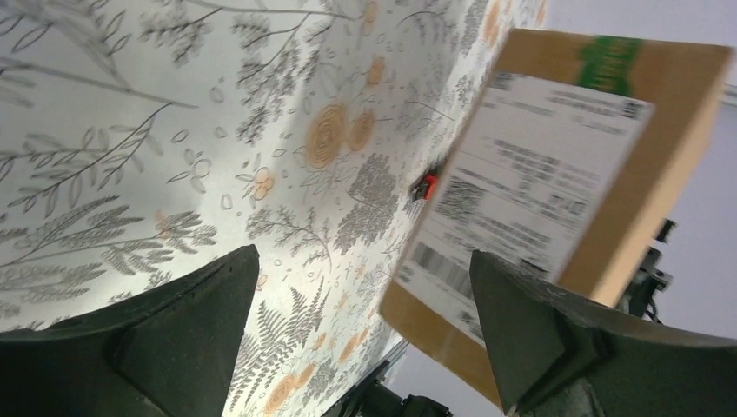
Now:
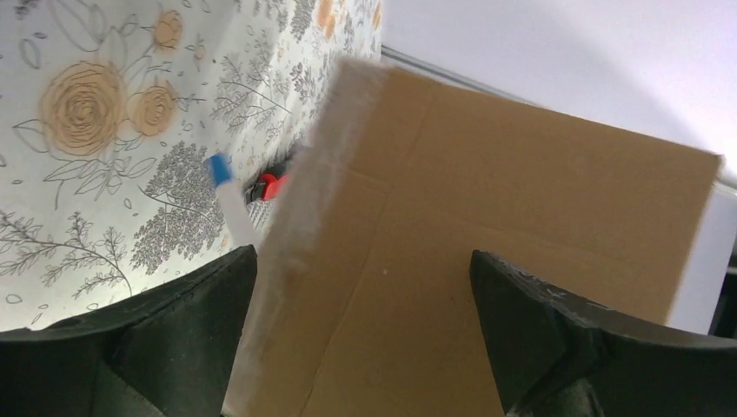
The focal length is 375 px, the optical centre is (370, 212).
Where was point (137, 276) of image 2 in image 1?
[336, 256]
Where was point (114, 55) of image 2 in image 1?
[344, 96]
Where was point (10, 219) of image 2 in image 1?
[284, 211]
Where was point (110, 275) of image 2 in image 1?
[322, 253]
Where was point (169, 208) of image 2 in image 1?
[360, 205]
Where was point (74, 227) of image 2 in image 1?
[309, 217]
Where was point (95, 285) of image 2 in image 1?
[313, 259]
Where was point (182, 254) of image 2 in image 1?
[363, 242]
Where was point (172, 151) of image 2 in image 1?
[367, 161]
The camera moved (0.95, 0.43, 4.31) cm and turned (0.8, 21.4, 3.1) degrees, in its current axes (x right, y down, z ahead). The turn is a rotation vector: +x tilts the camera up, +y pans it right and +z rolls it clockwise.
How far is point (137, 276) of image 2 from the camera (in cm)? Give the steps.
Same point in image 1: (336, 256)
Lens distortion: small
Corrected for the turn = (336, 256) rotated by (-0.8, -21.4, -3.1) degrees = (185, 273)
Shift in x = 185 - 137 = 48 px
Pixels from centre = 185 - 370 = -185 px
Depth = (focal length * move right - pixels from centre * move ahead) / shift = (375 * 0.95 - (-185) * 4.31) / 48 = (356.25 - (-797.35)) / 48 = 1153.6 / 48 = 24.0 cm
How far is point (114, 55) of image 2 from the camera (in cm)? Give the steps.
Same point in image 1: (344, 96)
Lens distortion: small
Corrected for the turn = (344, 96) rotated by (-0.8, -21.4, -3.1) degrees = (186, 95)
Shift in x = 186 - 114 = 72 px
Pixels from centre = 186 - 370 = -184 px
Depth = (focal length * move right - pixels from centre * move ahead) / shift = (375 * 0.95 - (-184) * 4.31) / 72 = (356.25 - (-793.04)) / 72 = 1149.29 / 72 = 16.0 cm
